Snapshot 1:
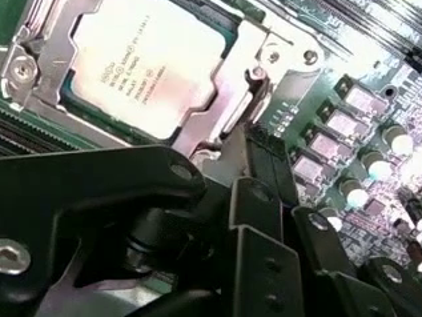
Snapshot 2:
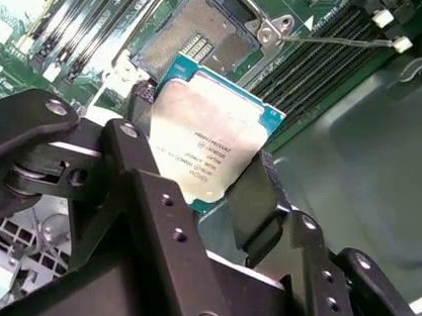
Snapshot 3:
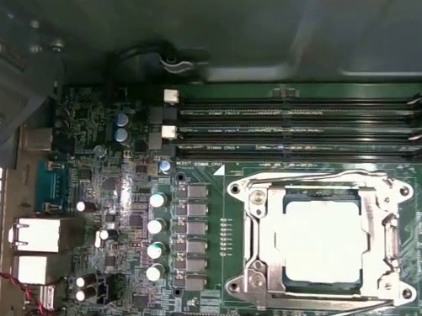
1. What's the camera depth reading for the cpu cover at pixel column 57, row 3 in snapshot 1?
16.7 centimeters
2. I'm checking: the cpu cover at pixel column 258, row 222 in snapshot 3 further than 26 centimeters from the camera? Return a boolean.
false
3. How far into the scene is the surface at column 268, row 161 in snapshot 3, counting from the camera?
18.9 centimeters
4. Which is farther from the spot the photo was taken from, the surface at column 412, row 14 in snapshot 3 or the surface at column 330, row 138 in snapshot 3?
the surface at column 330, row 138 in snapshot 3
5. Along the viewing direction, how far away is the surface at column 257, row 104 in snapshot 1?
18.3 centimeters
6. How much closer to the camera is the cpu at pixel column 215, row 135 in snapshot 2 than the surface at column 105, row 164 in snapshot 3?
4.4 centimeters
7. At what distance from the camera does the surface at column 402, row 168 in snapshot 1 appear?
20.1 centimeters
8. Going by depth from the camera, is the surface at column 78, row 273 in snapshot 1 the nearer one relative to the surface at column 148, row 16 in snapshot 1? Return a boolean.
true
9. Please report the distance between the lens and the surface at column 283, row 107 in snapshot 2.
26.1 centimeters
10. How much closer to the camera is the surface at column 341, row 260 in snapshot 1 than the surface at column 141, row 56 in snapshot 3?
5.4 centimeters
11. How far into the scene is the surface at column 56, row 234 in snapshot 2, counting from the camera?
31.3 centimeters
